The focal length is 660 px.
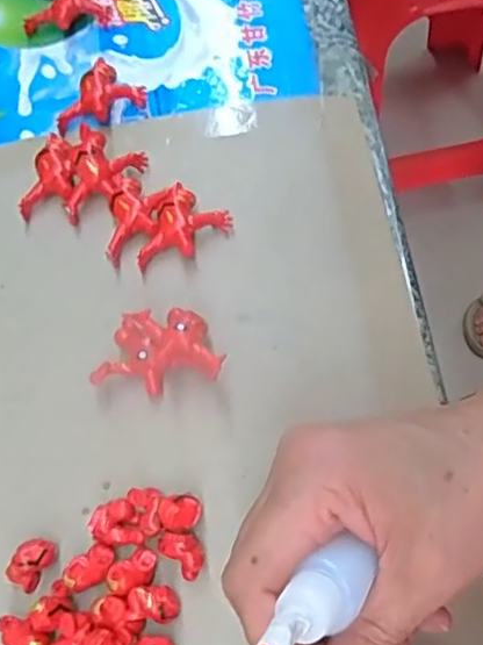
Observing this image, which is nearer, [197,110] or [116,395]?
[116,395]

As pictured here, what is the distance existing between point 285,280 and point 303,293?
1.1 centimetres

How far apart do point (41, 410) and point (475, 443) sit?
0.20 metres

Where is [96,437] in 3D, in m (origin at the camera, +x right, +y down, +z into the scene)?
(-0.063, 0.053, 0.310)

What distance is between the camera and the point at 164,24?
1.368ft

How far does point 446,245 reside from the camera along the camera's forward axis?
113.8cm

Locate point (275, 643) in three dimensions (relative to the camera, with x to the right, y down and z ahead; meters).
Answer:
(0.008, 0.078, 0.154)

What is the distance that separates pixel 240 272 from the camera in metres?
0.33

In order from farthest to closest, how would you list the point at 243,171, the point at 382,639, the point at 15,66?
1. the point at 15,66
2. the point at 243,171
3. the point at 382,639

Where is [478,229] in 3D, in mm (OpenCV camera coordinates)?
(423, -162, 1139)

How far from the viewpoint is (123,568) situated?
0.27m

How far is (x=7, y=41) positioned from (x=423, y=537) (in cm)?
37.8

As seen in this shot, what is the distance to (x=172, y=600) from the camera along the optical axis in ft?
0.86

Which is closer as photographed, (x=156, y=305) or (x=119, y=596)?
(x=119, y=596)

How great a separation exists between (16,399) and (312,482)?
18.2 cm

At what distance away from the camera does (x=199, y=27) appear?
1.355 feet

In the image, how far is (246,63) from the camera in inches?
15.64

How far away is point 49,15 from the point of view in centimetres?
42.0

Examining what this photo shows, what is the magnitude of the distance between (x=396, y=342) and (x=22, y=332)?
0.18m

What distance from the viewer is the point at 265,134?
37.5 centimetres

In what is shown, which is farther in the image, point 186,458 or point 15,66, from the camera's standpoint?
point 15,66

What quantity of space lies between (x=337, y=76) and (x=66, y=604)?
0.31 meters

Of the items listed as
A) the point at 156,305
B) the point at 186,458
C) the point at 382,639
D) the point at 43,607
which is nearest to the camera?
the point at 382,639
